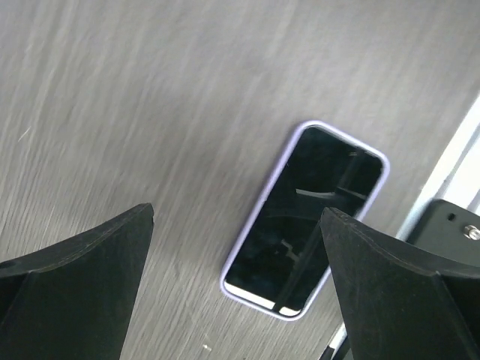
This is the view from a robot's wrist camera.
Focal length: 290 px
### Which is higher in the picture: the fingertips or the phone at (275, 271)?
the fingertips

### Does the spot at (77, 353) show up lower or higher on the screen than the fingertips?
lower

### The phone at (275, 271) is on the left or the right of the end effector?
right

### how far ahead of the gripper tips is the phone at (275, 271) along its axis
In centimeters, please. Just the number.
1.0

